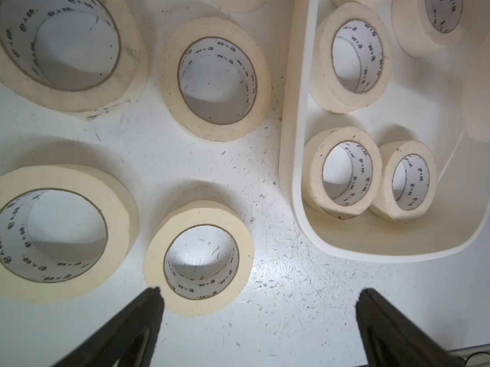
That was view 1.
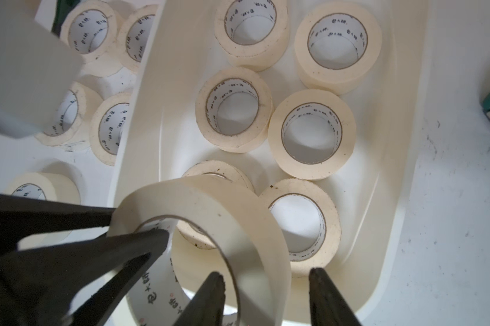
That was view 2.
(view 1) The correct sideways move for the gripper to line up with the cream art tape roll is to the left.
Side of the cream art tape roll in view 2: right.
